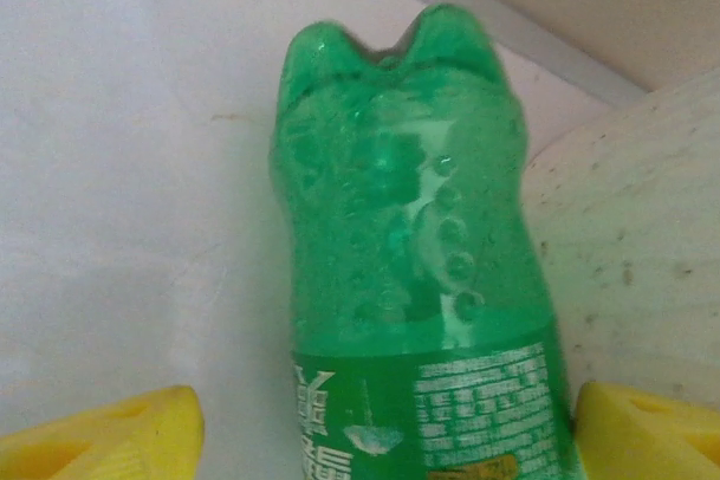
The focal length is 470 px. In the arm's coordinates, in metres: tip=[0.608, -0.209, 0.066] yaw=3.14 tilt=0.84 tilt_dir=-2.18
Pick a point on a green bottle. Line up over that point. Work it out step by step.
Green bottle: at (402, 260)
Spot straight below the gripper: (386, 408)
Error right in the image ≈ -0.009 m (measured parallel to the ground, though from here the point appears right of the landing spot)
Error up in the image ≈ 0.027 m
Image right, in the arm's axes = (cos(yaw), sin(yaw)) = (cos(3.14), sin(3.14)) = (-1.000, 0.002)
Image up, in the arm's axes = (-sin(yaw), cos(yaw)) = (-0.002, -1.000)
Move = error right × image right + error up × image up = -0.009 × (-1.000, 0.002) + 0.027 × (-0.002, -1.000) = (0.009, -0.027) m
Target = tip + move = (0.608, -0.209) + (0.009, -0.027) = (0.617, -0.236) m
Length of the move = √(0.009² + (-0.027)²) = 0.028 m
Lined up before the move (within 0.02 m)? 0.028 ≥ 0.02, so no
